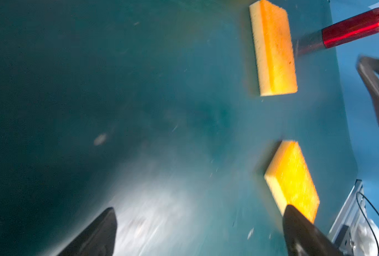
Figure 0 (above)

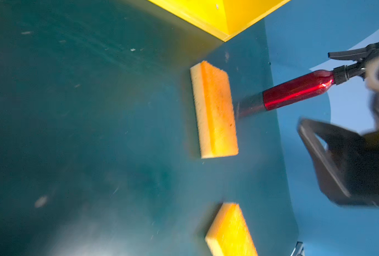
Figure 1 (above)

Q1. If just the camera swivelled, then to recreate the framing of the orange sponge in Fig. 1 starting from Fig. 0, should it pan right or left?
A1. right

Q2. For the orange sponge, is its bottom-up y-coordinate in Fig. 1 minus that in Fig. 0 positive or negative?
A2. negative

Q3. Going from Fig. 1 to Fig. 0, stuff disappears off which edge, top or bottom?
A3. top

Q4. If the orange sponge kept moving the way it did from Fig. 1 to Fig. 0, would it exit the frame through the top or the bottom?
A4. the top

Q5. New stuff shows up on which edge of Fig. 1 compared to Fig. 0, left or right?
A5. right

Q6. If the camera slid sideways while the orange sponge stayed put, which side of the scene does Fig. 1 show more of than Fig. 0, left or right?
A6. right

